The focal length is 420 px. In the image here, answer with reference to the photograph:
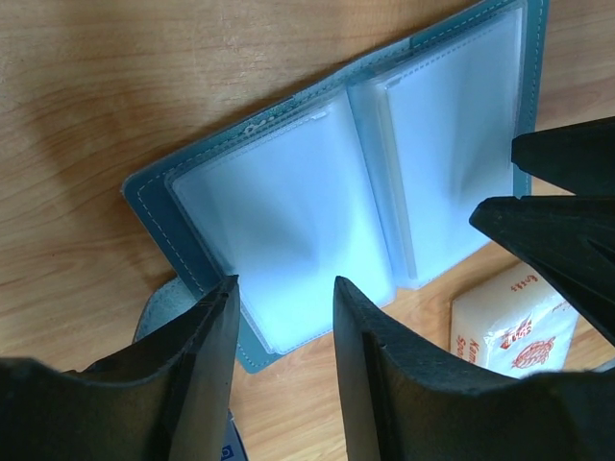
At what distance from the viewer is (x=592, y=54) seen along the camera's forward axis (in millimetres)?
181

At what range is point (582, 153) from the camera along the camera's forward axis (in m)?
0.159

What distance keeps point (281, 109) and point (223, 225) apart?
0.132 ft

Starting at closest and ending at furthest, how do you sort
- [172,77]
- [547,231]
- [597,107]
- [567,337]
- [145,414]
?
1. [145,414]
2. [172,77]
3. [547,231]
4. [597,107]
5. [567,337]

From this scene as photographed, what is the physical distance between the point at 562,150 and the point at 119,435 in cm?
17.5

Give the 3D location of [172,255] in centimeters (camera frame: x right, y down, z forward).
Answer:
(-4.3, 0.8, 12.9)

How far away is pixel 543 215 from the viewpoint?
0.136 metres

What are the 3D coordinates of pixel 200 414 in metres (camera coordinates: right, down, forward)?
(-0.021, 0.036, 0.079)

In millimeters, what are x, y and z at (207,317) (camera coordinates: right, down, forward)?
(-24, 21, 99)

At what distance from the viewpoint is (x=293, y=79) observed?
0.422 feet

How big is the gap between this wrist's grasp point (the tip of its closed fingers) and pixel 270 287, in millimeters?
6

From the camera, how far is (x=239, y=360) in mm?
168

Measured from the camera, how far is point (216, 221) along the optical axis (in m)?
0.130

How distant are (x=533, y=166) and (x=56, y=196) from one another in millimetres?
176

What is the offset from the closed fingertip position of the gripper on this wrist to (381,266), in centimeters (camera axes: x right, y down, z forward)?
(3.8, -0.4, 2.3)

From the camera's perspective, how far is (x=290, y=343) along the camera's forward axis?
0.170 m

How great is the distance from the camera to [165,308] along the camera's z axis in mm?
141

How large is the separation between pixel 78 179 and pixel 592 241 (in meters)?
0.154

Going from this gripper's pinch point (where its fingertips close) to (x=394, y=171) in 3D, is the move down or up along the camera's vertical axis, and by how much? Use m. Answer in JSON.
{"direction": "up", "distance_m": 0.039}

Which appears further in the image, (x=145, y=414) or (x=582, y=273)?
(x=582, y=273)

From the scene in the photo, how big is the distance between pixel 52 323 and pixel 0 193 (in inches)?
1.85

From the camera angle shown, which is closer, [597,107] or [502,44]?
[502,44]

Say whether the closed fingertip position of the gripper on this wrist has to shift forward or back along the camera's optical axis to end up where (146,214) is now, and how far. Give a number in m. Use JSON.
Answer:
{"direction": "back", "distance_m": 0.030}

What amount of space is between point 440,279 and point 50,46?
188mm

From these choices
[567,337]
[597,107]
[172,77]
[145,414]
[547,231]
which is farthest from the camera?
[567,337]

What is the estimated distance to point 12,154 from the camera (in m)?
0.104
